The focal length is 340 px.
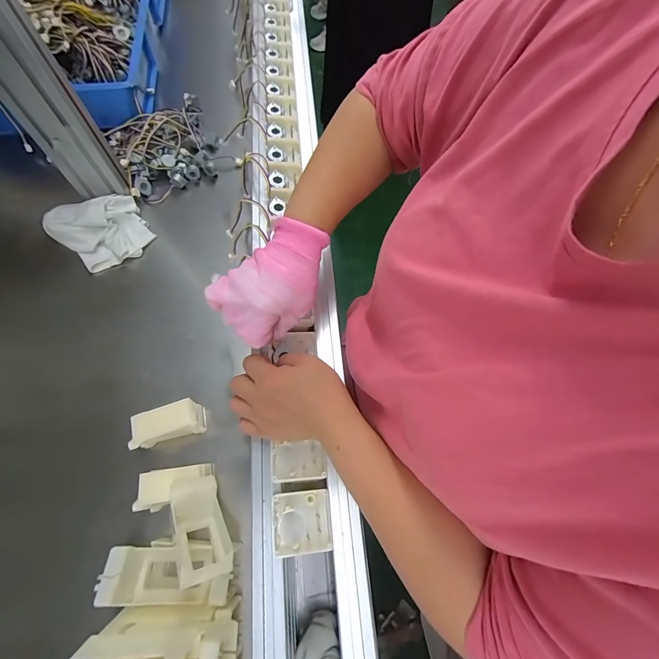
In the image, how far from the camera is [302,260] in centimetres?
31.3

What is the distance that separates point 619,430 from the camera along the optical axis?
0.464 feet

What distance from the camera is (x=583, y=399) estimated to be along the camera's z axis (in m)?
0.15

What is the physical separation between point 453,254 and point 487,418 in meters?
0.11

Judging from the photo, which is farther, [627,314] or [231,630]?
[231,630]

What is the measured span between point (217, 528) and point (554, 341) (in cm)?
39.5

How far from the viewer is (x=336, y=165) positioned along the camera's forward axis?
33.6cm

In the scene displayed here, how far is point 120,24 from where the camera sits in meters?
0.72

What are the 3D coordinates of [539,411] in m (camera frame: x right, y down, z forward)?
(0.105, 0.041, 0.168)

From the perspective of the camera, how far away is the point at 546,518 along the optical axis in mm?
166

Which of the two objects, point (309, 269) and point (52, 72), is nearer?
point (309, 269)

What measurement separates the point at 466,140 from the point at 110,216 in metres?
0.59

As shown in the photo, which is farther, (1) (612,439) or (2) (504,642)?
(2) (504,642)

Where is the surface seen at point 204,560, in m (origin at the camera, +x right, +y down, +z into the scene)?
(-0.142, 0.262, 0.382)

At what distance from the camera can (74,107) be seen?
0.49m

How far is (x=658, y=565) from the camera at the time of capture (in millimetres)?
128

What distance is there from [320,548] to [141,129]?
77.7cm

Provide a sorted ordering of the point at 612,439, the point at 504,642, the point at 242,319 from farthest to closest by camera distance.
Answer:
the point at 242,319 → the point at 504,642 → the point at 612,439

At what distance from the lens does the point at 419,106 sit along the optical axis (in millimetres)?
277

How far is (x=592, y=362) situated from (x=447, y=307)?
3.35 inches

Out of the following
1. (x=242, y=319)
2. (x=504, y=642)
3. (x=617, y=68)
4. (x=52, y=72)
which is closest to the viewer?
(x=617, y=68)

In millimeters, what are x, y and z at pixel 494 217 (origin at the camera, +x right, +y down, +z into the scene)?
(102, -69, 207)

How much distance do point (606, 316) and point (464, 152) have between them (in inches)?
5.59
